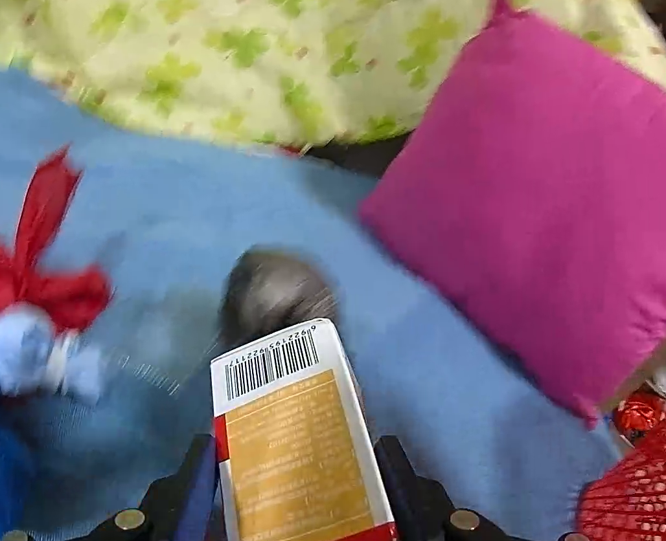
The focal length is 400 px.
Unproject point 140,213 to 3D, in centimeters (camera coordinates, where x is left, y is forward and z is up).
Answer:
(17.7, 33.7, 5.9)

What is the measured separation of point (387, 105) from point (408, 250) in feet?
1.385

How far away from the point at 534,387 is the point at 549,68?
13.28 inches

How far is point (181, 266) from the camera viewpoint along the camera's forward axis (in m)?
0.298

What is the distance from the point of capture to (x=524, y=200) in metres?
0.333

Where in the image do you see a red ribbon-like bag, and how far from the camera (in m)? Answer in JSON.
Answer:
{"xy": [15, 268], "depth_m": 0.180}

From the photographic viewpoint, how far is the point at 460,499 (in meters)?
0.229

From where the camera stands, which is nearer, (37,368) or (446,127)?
(37,368)

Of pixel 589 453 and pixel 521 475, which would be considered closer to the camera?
pixel 521 475

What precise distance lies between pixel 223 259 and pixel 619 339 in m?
0.359

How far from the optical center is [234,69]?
70.0cm

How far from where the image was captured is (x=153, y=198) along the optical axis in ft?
1.203

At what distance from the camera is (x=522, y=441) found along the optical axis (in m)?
0.307

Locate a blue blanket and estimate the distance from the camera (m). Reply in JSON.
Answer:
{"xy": [177, 210], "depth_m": 0.363}

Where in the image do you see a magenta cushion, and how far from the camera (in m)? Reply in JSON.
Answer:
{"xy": [572, 217], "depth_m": 0.306}

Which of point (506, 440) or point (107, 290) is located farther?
point (506, 440)

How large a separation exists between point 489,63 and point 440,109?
81mm

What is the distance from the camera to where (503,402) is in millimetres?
338

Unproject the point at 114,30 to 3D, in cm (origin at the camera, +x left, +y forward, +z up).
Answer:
(37.4, 55.2, 47.0)

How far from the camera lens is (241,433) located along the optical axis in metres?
0.106
